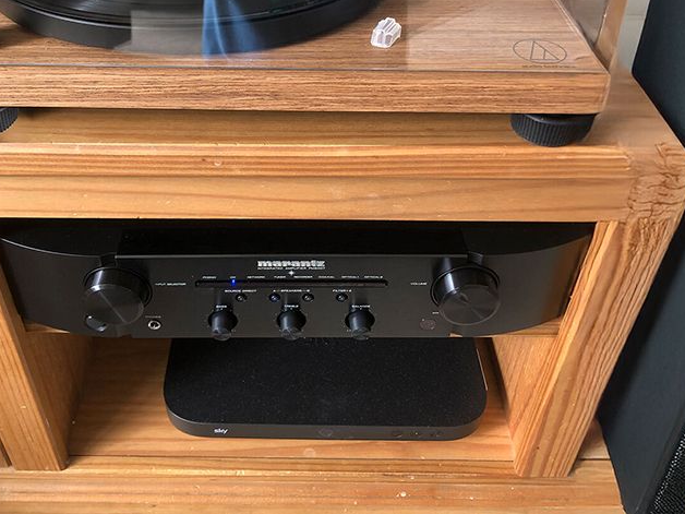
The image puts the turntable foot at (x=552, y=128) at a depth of 64.4 cm.
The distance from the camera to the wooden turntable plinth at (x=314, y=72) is 65.7 cm.
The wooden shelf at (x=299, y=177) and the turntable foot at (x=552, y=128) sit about 16.9 cm from each other.
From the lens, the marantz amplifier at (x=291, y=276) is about 73.7 cm away.
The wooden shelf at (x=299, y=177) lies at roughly 66.7 cm from the camera.
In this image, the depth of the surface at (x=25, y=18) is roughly 68.9 cm.
